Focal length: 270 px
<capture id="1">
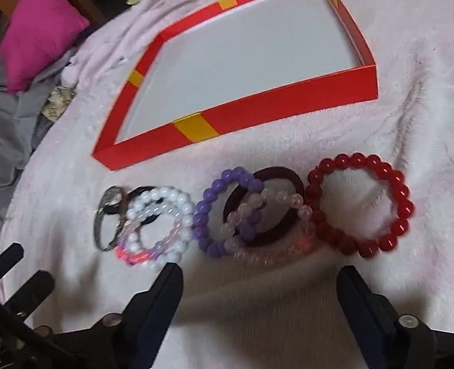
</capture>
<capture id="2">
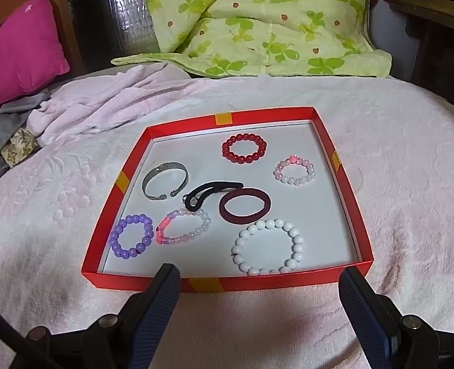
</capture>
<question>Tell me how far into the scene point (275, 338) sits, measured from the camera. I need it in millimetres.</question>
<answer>181 mm</answer>
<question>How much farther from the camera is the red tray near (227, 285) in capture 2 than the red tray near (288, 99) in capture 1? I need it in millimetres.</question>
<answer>34 mm</answer>
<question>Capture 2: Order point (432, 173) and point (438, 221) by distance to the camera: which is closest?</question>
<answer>Point (438, 221)</answer>
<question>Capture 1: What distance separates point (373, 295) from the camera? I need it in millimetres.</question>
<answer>79 mm</answer>
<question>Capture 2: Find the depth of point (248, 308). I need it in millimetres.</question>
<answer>205 mm</answer>
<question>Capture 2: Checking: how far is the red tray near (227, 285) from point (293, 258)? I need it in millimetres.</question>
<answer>66 mm</answer>
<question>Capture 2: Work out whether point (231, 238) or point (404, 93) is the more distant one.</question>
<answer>Point (404, 93)</answer>
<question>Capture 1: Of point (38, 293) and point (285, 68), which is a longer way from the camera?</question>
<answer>Point (285, 68)</answer>
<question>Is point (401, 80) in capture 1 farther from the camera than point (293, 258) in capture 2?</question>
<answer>No</answer>
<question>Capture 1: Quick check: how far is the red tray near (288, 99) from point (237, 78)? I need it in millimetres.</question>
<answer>86 mm</answer>
